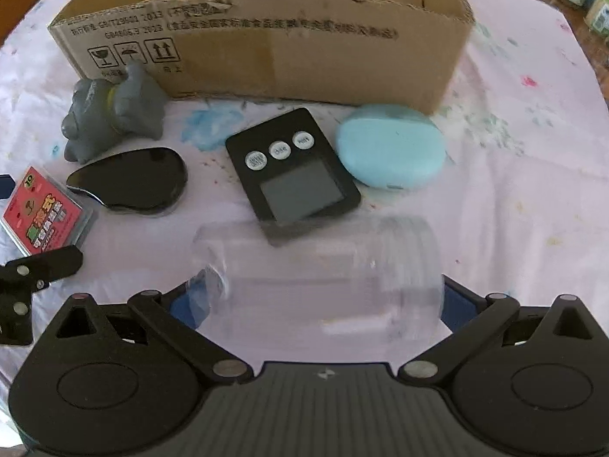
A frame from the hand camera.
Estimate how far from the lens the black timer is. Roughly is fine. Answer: 164 mm.
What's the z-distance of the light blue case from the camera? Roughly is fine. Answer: 158 mm.
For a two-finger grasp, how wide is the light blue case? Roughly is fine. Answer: 59 mm.
